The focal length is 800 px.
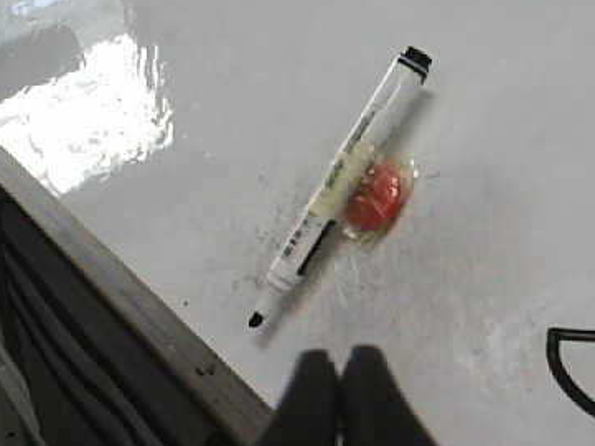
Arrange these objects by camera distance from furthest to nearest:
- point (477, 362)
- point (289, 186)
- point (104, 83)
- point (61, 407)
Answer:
point (61, 407), point (104, 83), point (289, 186), point (477, 362)

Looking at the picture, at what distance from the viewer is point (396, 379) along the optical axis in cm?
31.6

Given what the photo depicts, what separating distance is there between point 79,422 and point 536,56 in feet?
1.856

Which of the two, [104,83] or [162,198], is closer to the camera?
[162,198]

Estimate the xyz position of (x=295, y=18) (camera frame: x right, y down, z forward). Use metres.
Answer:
(-0.001, -0.109, 0.427)

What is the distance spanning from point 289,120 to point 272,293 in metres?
0.097

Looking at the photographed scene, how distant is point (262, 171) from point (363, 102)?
6.5cm

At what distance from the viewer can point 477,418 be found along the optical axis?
288 mm

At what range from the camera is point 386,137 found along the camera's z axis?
35.0 centimetres

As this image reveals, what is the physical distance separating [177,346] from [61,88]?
25.5cm

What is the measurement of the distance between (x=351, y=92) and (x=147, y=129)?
0.155m

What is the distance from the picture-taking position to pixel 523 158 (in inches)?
12.15

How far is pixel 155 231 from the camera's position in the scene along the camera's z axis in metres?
0.448

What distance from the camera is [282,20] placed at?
435 mm

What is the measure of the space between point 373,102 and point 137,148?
190mm

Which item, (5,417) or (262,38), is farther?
(5,417)

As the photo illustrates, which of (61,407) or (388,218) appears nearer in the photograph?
(388,218)

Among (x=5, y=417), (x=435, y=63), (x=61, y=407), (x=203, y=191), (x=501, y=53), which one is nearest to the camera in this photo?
(x=501, y=53)

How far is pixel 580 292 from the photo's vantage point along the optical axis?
0.277m

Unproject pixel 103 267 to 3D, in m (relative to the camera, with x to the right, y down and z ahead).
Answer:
(-0.109, 0.025, 0.463)

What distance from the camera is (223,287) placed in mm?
398

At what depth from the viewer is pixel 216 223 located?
0.418 meters

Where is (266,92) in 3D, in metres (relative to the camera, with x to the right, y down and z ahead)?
(-0.017, -0.069, 0.425)
